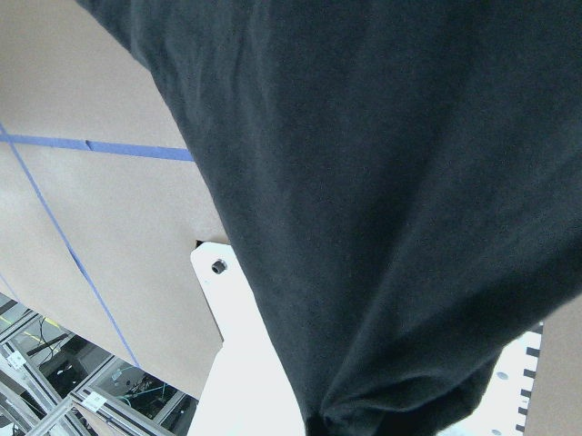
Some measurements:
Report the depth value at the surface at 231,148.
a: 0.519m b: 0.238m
b: 0.238m
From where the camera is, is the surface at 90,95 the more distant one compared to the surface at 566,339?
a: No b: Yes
b: Yes
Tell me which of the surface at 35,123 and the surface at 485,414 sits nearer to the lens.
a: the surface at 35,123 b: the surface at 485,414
b: the surface at 485,414
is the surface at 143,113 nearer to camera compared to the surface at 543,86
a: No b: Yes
a: No
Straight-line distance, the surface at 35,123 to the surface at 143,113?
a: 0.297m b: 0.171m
b: 0.171m
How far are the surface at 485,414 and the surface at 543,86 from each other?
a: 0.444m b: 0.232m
b: 0.232m
